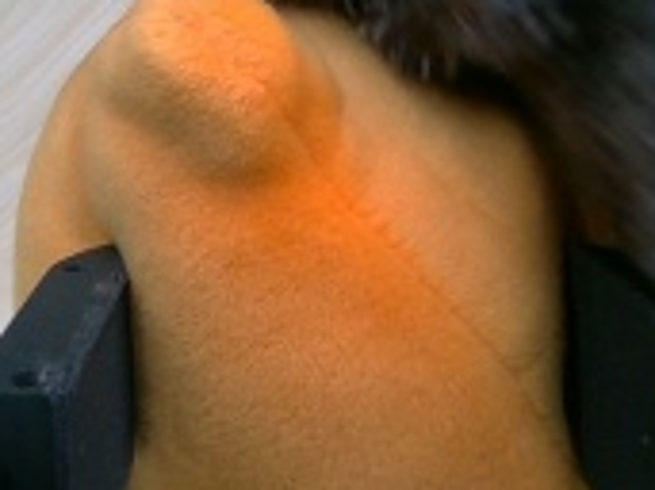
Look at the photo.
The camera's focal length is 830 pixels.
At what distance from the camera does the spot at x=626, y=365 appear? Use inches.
3.2 inches
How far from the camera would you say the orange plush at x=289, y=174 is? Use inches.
3.4 inches
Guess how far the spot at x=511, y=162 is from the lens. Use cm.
9.1 centimeters
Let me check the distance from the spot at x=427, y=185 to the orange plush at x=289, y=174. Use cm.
1.9 centimeters
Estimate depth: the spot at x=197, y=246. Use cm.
8.1 centimeters
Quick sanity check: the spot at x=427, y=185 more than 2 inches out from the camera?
Yep
